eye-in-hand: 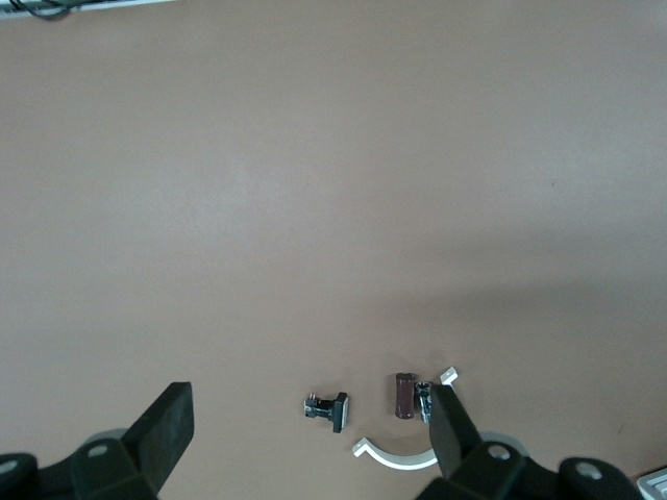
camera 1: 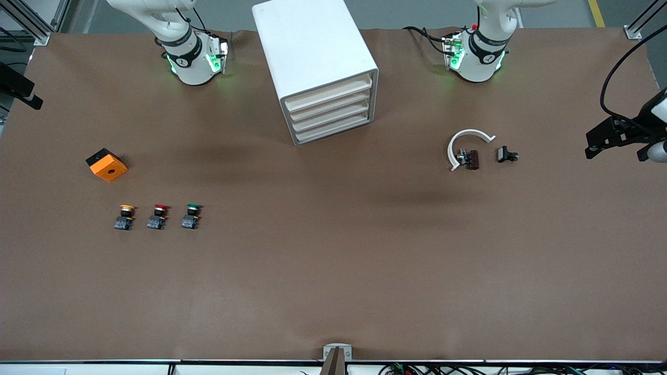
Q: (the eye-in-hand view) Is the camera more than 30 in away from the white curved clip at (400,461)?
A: No
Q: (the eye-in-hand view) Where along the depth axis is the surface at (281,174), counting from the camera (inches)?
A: Roughly 23.6 in
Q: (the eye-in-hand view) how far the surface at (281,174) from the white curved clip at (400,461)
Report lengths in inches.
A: Roughly 18.5 in
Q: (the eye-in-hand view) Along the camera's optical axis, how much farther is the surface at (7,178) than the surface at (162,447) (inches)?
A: Roughly 19.5 in
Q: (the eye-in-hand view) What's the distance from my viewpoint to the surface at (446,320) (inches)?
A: Roughly 23.8 in
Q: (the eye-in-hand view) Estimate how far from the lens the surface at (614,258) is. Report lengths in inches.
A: Roughly 23.0 in
